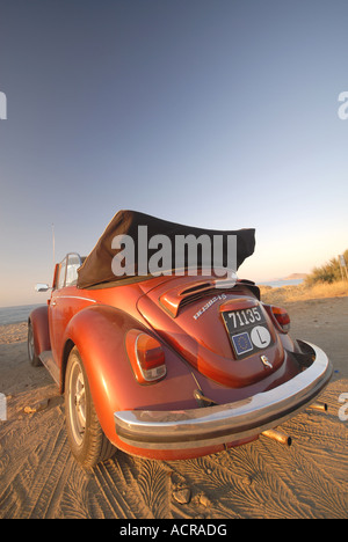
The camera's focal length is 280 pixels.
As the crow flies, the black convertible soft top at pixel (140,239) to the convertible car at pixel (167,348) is 0.72 meters.
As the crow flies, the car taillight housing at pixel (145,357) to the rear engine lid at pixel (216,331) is 0.43 meters.
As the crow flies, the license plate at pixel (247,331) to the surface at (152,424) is 0.78 meters.
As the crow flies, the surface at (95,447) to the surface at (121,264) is 1.03 meters.
